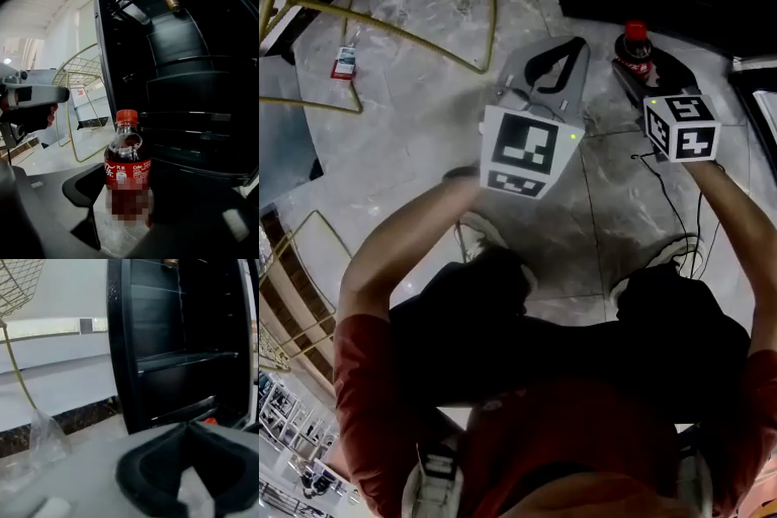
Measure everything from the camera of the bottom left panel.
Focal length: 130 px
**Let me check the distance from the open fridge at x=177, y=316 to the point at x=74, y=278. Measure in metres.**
Looks like 0.644 m.

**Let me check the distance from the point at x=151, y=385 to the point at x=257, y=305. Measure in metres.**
Looks like 0.334 m.

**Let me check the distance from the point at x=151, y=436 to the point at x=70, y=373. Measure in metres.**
Looks like 0.544 m.

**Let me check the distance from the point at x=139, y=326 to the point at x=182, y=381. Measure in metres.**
Looks like 0.304 m.

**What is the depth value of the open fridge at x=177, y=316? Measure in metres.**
About 0.470 m from the camera.

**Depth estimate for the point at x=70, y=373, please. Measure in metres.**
0.561 m or so.

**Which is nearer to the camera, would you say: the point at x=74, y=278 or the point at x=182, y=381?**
Looks like the point at x=182, y=381.

